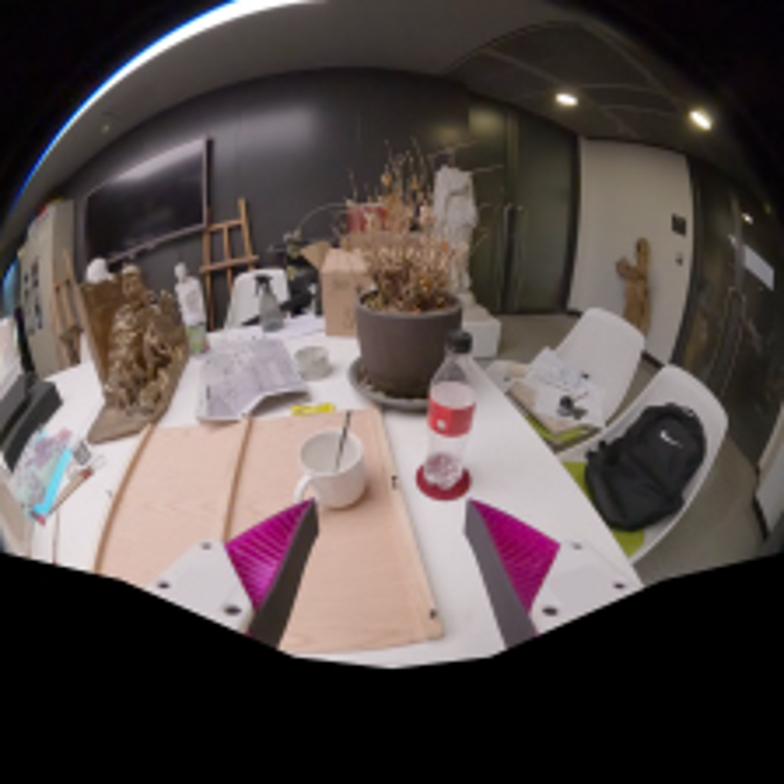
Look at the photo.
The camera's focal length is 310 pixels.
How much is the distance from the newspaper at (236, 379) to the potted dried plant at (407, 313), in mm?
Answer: 475 millimetres
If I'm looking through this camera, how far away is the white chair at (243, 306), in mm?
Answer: 1692 millimetres
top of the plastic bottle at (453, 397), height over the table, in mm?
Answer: 239 millimetres
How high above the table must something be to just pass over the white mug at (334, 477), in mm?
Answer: 90 millimetres
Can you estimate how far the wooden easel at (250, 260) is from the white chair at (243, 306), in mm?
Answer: 667 millimetres
